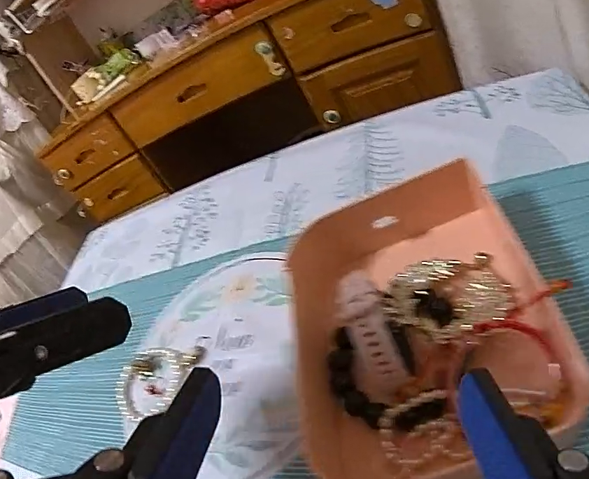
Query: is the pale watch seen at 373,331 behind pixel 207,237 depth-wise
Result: No.
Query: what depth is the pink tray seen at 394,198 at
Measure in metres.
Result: Somewhere near 0.269 metres.
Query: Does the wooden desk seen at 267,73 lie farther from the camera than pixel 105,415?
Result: Yes.
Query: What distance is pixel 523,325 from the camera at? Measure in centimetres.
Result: Depth: 19.2 centimetres.
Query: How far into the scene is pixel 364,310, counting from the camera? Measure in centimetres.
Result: Around 20.0 centimetres.
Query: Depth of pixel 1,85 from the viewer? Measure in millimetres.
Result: It's about 1123 millimetres away.
